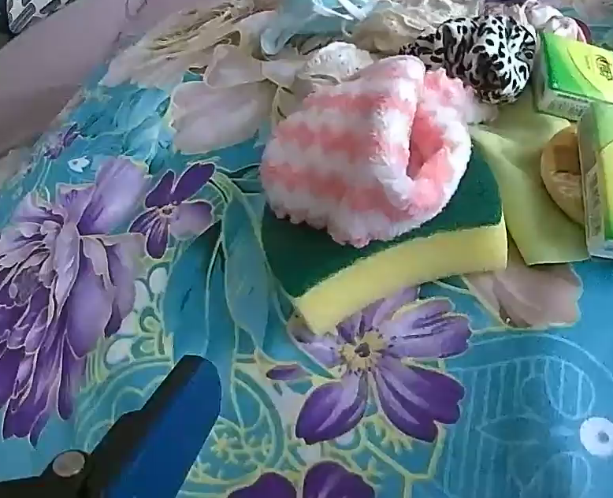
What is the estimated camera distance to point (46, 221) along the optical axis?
0.33 meters

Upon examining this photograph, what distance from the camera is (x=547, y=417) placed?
13.9cm

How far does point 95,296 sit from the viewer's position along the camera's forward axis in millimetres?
258

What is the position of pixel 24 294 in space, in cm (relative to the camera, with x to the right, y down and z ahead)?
(-19.2, 3.2, 28.5)

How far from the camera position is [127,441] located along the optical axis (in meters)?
0.08

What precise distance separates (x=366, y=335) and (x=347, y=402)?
1.15 inches

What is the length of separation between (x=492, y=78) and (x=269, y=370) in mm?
160

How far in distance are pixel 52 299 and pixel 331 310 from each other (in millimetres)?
190

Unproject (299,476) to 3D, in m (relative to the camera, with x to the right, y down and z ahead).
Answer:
(-0.006, 0.081, 0.161)

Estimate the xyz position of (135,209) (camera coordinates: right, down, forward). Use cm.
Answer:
(-11.2, -2.4, 29.9)

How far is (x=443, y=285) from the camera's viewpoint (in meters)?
0.19

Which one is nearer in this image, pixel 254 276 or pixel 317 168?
pixel 317 168

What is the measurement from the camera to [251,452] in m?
0.17

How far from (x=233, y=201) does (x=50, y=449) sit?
16.9cm

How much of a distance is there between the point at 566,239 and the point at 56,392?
0.26 m

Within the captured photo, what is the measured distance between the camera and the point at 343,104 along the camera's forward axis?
0.18 m

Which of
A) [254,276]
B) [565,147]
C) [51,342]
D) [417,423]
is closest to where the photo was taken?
[417,423]

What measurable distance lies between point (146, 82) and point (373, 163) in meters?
0.33

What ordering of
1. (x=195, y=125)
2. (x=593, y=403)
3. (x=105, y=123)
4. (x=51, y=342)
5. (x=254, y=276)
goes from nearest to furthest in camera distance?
(x=593, y=403) → (x=254, y=276) → (x=51, y=342) → (x=195, y=125) → (x=105, y=123)

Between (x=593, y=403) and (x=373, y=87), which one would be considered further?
(x=373, y=87)

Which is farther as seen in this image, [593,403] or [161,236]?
[161,236]

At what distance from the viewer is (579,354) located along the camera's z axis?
148 mm

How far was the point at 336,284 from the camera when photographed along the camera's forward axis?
0.593ft
